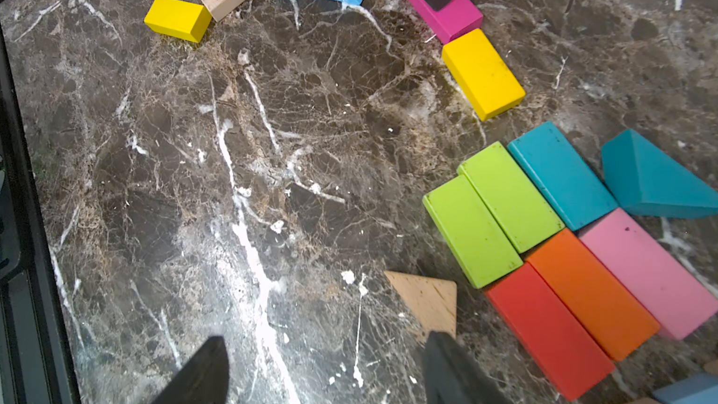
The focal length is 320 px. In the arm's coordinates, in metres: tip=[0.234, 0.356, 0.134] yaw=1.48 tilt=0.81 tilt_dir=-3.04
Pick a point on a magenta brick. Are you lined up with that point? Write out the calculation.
Magenta brick: pixel (457, 18)
Where the gripper would land if lowered vertically: (366, 316)
Gap right in the picture ≈ 0.076 m
Gap up in the picture ≈ 0.195 m
Picture right, in the arm's axes = (cos(yaw), sin(yaw)) = (cos(1.48), sin(1.48)) = (0.091, 0.996)
Picture up, in the arm's axes = (-sin(yaw), cos(yaw)) = (-0.996, 0.091)
Move = gap right · picture right + gap up · picture up = 0.076 · (0.091, 0.996) + 0.195 · (-0.996, 0.091) = (-0.187, 0.093) m
Target = tip + move = (0.234, 0.356) + (-0.187, 0.093) = (0.047, 0.449) m
Length of the move = √((-0.187)² + 0.093²) = 0.209 m
Lined up (within 0.02 m)? 0.209 ≥ 0.02, so no
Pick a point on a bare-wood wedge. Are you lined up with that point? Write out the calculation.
Bare-wood wedge: pixel (427, 296)
Where the gripper would land if lowered vertically: (366, 316)
Gap right in the picture ≈ 0.037 m
Gap up in the picture ≈ 0.012 m
Picture right, in the arm's axes = (cos(yaw), sin(yaw)) = (cos(1.48), sin(1.48)) = (0.091, 0.996)
Picture up, in the arm's axes = (-sin(yaw), cos(yaw)) = (-0.996, 0.091)
Move = gap right · picture right + gap up · picture up = 0.037 · (0.091, 0.996) + 0.012 · (-0.996, 0.091) = (-0.009, 0.038) m
Target = tip + move = (0.234, 0.356) + (-0.009, 0.038) = (0.225, 0.394) m
Length of the move = √((-0.009)² + 0.038²) = 0.039 m
Lined up (within 0.02 m)? 0.039 ≥ 0.02, so no
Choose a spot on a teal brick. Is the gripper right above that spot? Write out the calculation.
Teal brick: pixel (562, 173)
Where the gripper would land if lowered vertically: (366, 316)
Gap right in the picture ≈ 0.122 m
Gap up in the picture ≈ 0.078 m
Picture right, in the arm's axes = (cos(yaw), sin(yaw)) = (cos(1.48), sin(1.48)) = (0.091, 0.996)
Picture up, in the arm's axes = (-sin(yaw), cos(yaw)) = (-0.996, 0.091)
Move = gap right · picture right + gap up · picture up = 0.122 · (0.091, 0.996) + 0.078 · (-0.996, 0.091) = (-0.067, 0.129) m
Target = tip + move = (0.234, 0.356) + (-0.067, 0.129) = (0.167, 0.485) m
Length of the move = √((-0.067)² + 0.129²) = 0.145 m
Lined up (within 0.02 m)? 0.145 ≥ 0.02, so no
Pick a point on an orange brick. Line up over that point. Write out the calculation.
Orange brick: pixel (594, 294)
Where the gripper would land if lowered vertically: (366, 316)
Gap right in the picture ≈ 0.126 m
Gap up in the picture ≈ 0.015 m
Picture right, in the arm's axes = (cos(yaw), sin(yaw)) = (cos(1.48), sin(1.48)) = (0.091, 0.996)
Picture up, in the arm's axes = (-sin(yaw), cos(yaw)) = (-0.996, 0.091)
Move = gap right · picture right + gap up · picture up = 0.126 · (0.091, 0.996) + 0.015 · (-0.996, 0.091) = (-0.003, 0.127) m
Target = tip + move = (0.234, 0.356) + (-0.003, 0.127) = (0.231, 0.483) m
Length of the move = √((-0.003)² + 0.127²) = 0.127 m
Lined up already (within 0.02 m)? 0.127 ≥ 0.02, so no
